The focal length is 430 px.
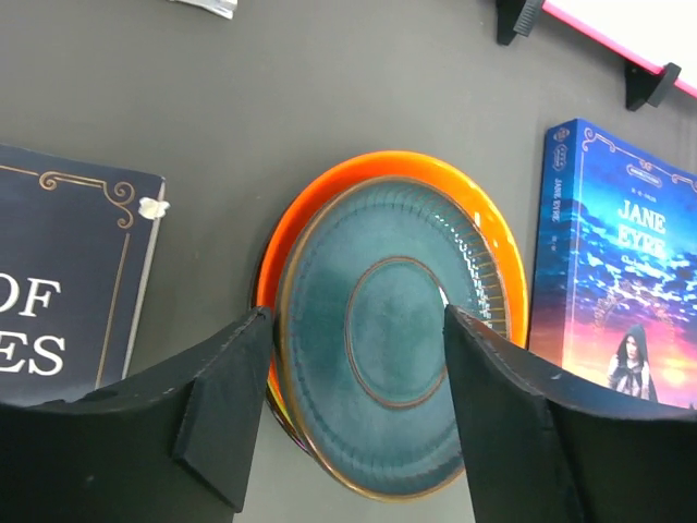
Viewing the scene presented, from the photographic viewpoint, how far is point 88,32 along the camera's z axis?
18.6cm

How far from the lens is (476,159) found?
27.3 centimetres

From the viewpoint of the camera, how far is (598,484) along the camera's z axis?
57 millimetres

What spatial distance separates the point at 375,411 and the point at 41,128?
0.592 ft

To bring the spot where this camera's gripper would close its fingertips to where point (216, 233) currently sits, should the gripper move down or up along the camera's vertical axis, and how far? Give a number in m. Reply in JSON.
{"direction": "up", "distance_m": 0.033}

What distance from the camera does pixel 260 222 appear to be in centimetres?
20.9

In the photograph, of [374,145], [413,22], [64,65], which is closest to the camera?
[64,65]

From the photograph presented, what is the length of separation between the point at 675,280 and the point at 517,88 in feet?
0.59

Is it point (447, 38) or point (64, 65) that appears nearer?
point (64, 65)

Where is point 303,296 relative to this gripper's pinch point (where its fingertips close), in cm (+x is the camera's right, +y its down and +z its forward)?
(-2.0, -0.6, 1.3)

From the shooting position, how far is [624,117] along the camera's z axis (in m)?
0.35

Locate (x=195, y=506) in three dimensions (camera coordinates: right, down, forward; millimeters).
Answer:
(-31, 48, 83)

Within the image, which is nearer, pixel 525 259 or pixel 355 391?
pixel 355 391

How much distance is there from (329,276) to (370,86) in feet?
0.43

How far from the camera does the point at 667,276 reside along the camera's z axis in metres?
0.30

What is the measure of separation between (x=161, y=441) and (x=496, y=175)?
10.21 inches

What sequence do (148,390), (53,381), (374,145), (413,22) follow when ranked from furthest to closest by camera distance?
(413,22), (374,145), (53,381), (148,390)

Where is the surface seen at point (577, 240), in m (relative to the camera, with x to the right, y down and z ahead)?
(0.142, -0.014, 0.269)

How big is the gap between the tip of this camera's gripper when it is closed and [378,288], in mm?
36

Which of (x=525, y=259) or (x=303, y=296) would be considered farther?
(x=525, y=259)

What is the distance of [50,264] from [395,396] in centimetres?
14.0

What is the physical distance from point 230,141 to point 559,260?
20.9 centimetres

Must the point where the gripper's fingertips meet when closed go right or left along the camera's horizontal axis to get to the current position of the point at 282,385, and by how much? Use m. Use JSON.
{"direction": "left", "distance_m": 0.027}

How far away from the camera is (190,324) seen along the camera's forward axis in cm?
19.1

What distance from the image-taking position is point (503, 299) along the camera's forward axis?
8.80 inches

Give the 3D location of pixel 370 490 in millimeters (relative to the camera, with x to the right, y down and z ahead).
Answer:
(6, 88, 162)

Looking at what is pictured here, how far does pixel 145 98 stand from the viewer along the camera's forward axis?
0.633 feet
